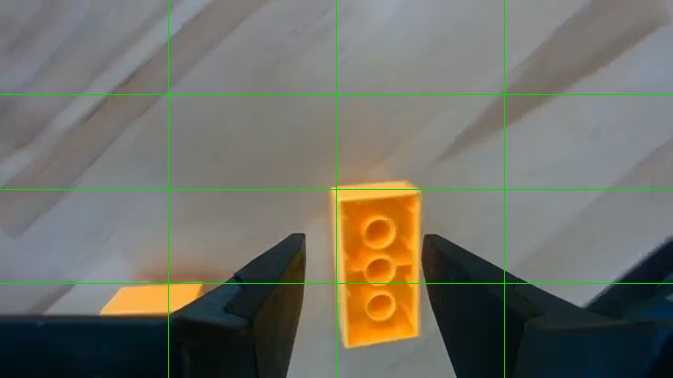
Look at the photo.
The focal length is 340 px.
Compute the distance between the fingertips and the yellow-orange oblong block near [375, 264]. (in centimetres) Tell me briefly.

Estimated at 2.5cm.

